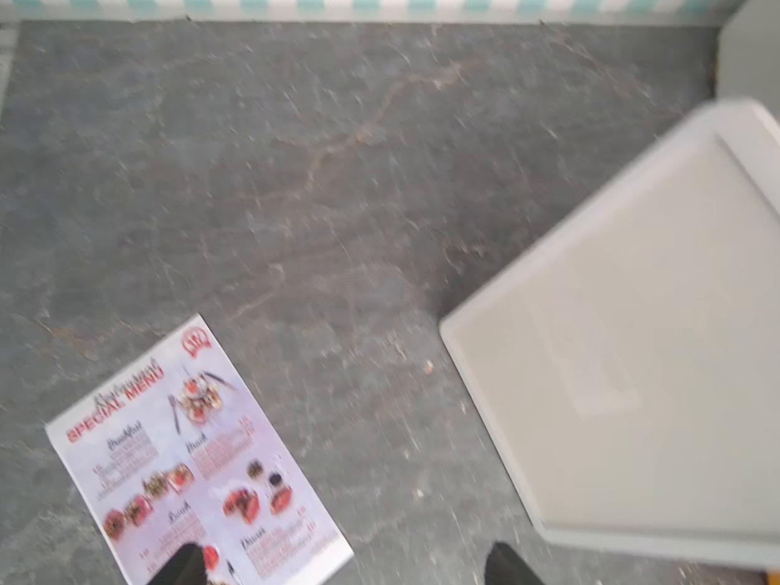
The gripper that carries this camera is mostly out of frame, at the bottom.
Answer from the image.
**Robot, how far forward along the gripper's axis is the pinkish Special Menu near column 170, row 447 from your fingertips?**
184 mm

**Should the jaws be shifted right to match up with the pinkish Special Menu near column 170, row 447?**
no

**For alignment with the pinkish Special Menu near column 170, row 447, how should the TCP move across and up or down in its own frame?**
129 mm to the left, then 129 mm down

